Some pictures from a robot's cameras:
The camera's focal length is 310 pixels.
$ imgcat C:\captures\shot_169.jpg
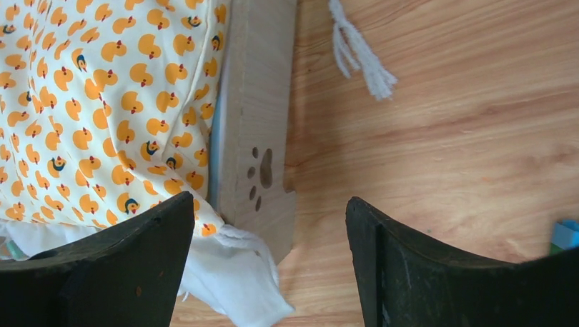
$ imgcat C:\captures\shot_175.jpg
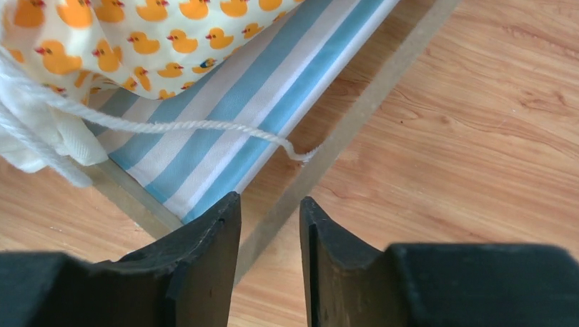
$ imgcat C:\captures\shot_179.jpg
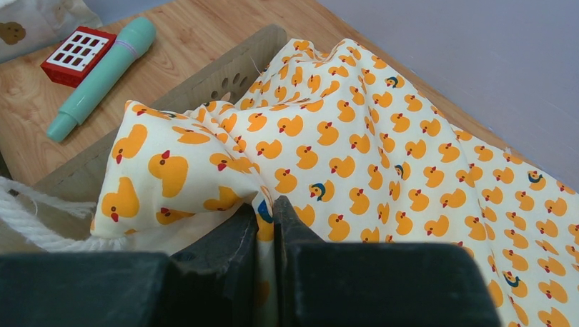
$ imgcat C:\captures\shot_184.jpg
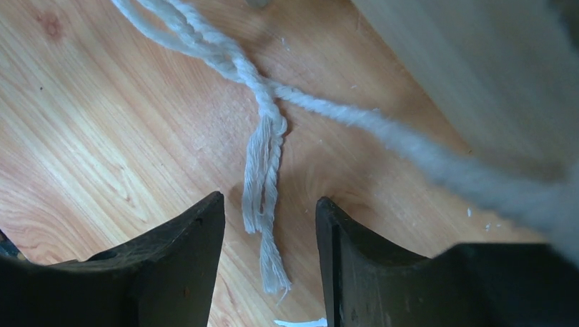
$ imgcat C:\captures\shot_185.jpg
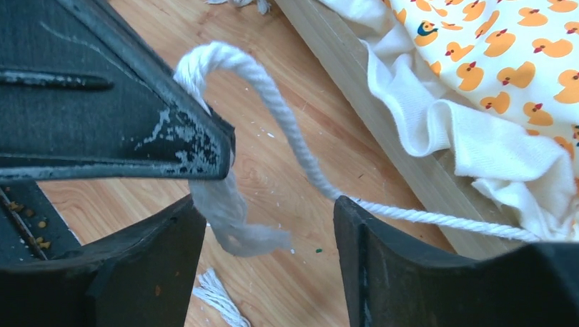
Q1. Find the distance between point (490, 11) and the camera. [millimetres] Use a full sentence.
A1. Judging by eye, point (490, 11) is 187 mm from the camera.

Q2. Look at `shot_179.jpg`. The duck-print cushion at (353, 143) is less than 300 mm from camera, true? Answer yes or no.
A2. Yes

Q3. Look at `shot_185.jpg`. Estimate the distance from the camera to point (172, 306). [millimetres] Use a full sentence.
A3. Point (172, 306) sits 96 mm from the camera.

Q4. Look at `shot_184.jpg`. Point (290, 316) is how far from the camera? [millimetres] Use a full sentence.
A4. Looking through the camera, point (290, 316) is about 164 mm away.

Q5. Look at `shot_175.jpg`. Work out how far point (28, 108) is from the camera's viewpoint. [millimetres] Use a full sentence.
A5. The photo places point (28, 108) at a depth of 162 mm.

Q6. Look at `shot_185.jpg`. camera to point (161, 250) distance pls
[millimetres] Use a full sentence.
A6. The distance between the lens and point (161, 250) is 89 mm.

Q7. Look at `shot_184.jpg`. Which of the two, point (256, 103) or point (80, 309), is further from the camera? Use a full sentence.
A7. Between point (256, 103) and point (80, 309), the greater distance from the camera belongs to point (256, 103).

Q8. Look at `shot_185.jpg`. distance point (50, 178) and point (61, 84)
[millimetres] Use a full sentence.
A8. Taking depth into account, point (50, 178) and point (61, 84) are 23 mm apart.

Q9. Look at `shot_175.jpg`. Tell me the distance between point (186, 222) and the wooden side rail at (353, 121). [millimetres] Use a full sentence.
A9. Point (186, 222) and the wooden side rail at (353, 121) are 137 mm apart.

